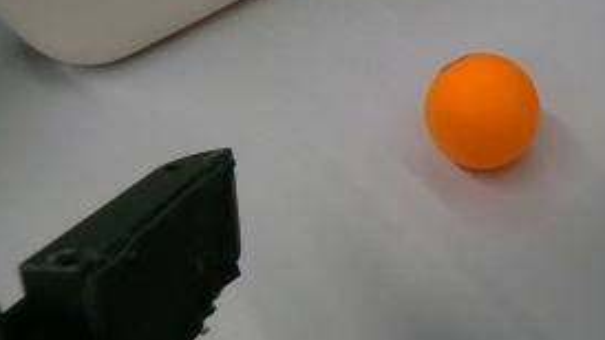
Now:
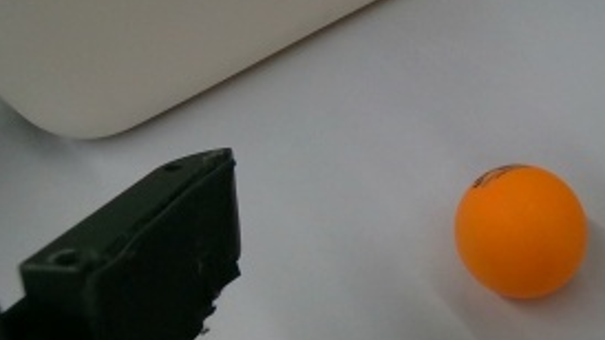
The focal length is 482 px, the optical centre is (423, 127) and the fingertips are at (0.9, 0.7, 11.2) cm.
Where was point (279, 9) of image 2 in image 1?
out of view
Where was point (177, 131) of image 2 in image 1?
[177, 57]
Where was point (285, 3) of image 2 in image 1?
out of view
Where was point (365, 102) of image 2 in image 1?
[347, 26]
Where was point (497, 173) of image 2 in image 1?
[464, 59]
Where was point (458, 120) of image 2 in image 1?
[432, 36]
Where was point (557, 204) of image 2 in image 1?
[515, 84]
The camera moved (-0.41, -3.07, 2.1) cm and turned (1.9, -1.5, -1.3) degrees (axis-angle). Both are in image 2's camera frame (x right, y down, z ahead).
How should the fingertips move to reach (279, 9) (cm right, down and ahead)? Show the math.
In image 1: out of view, so can't triangulate
Depth by eye ≈ 21.9 cm
Right of the camera = (x - centre x) × depth / focal length = (279 - 423) × 21.9 / 482 = -6.5 cm
Down from the camera = (y - centre y) × depth / focal length = (9 - 127) × 21.9 / 482 = -5.4 cm
From the fingertips = (right, down, depth) - fingertips = (-6.5, -5.4, 21.9) - (0.9, 0.7, 11.2) = (-7.4, -6.1, 10.7) cm
Would the fingertips close on that exact spot? no
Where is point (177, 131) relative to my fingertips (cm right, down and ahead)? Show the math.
In image 1: (177, 57)
Lens distortion: small
Corrected for the turn = (177, 57) rotated by (-1.9, 1.5, 1.3) degrees = (195, 69)
Disparity in y = 69 - 131 = -62 px
Pixels from centre = 69 - 127 = -58 px
Depth = (focal length × move down - pixels from centre × move ahead) / disparity = (482 × (-3.07) - (-58) × 2.1) / (-62) = (-1479.74 - (-121.8)) / (-62) = -1357.94 / (-62) = 21.9 cm
Right of the camera = (x - centre x) × depth / focal length = (177 - 423) × 21.9 / 482 = -11.2 cm
Down from the camera = (y - centre y) × depth / focal length = (131 - 127) × 21.9 / 482 = 0.2 cm
From the fingertips = (right, down, depth) - fingertips = (-11.2, 0.2, 21.9) - (0.9, 0.7, 11.2) = (-12.1, -0.5, 10.7) cm
Would the fingertips close on that exact spot? no
